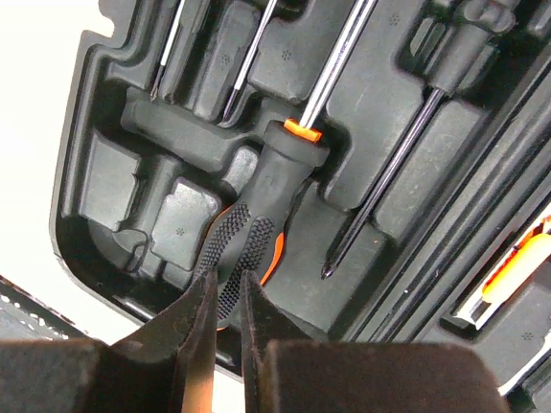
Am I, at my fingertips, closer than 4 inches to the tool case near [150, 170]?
yes
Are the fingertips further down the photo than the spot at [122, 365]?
no
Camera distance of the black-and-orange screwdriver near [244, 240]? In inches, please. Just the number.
5.2
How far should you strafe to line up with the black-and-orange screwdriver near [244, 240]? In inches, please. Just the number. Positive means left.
-0.2
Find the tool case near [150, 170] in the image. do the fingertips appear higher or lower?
lower
